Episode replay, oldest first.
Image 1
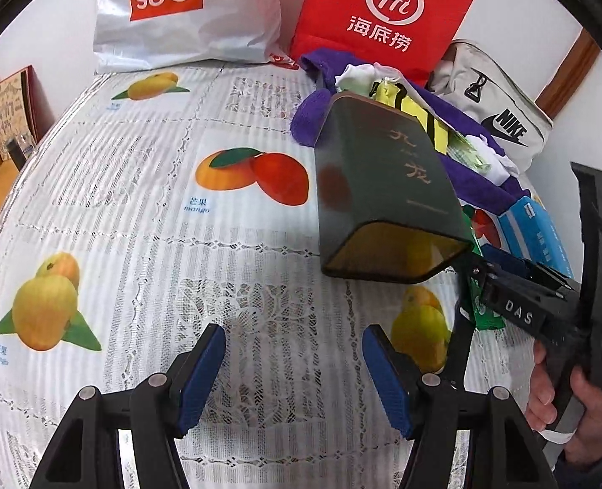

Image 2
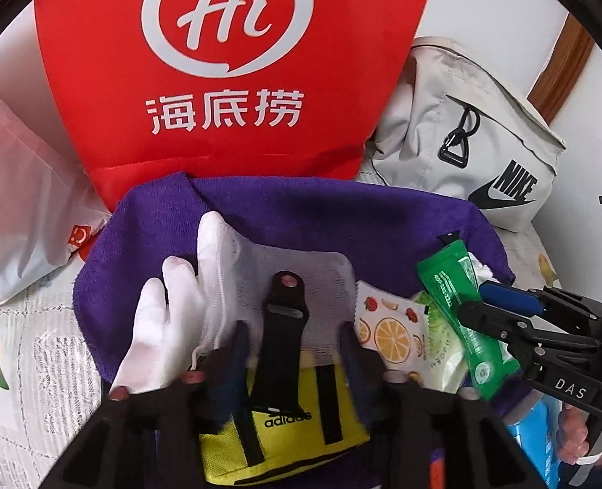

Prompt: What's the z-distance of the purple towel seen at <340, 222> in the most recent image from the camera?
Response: 21.3 cm

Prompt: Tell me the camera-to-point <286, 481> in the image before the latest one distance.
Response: 8.9 cm

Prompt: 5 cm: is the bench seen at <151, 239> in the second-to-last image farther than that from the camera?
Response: yes

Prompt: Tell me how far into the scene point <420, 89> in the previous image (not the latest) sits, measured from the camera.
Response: 33.1 cm

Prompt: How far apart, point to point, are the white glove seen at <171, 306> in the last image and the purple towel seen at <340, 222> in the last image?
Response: 14.9 cm

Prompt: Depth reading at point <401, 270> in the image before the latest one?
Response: 15.3 cm

